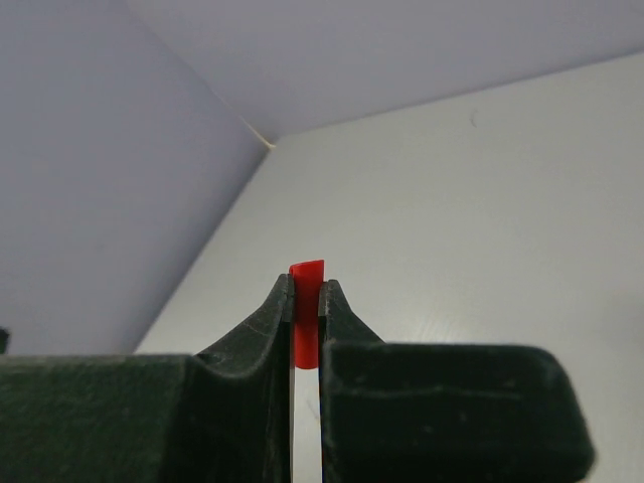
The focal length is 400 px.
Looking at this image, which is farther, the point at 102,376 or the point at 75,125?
the point at 75,125

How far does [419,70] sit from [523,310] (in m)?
0.385

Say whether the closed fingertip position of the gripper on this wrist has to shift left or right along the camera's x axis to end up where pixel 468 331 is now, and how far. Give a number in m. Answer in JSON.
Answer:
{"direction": "right", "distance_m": 0.125}

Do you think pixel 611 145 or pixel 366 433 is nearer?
pixel 366 433

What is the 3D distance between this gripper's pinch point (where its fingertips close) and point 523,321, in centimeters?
24.3

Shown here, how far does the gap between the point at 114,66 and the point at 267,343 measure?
0.796 m

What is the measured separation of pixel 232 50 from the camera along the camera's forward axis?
27.84 inches

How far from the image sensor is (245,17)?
0.625 metres

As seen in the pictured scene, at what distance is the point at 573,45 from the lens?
1.442ft

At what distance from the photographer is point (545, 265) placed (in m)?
0.340

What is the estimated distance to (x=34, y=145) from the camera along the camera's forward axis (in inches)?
24.95

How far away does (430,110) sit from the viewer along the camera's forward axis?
0.588 m

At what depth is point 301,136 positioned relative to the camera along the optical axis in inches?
32.00

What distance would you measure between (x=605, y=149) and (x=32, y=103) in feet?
2.603

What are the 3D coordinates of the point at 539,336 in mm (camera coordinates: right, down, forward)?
(165, 77, 308)

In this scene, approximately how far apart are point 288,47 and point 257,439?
67.3 cm

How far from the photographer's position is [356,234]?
521 mm

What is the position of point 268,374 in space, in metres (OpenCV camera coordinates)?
(-0.011, 0.025, 0.073)

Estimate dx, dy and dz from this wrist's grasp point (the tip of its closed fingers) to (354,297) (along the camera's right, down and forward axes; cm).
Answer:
(3.2, 5.1, 30.5)

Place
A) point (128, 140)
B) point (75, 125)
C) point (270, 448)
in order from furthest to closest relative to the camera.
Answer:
point (128, 140) > point (75, 125) > point (270, 448)

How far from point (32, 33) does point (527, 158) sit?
0.754 metres

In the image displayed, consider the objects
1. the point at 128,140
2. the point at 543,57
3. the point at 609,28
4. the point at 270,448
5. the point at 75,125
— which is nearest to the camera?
the point at 270,448

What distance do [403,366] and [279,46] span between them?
700mm

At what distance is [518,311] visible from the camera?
331 millimetres

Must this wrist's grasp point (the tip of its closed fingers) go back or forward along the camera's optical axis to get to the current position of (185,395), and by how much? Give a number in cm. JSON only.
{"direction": "back", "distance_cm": 10.9}

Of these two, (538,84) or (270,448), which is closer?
(270,448)

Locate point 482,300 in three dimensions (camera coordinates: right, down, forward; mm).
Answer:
(138, 56, 357)
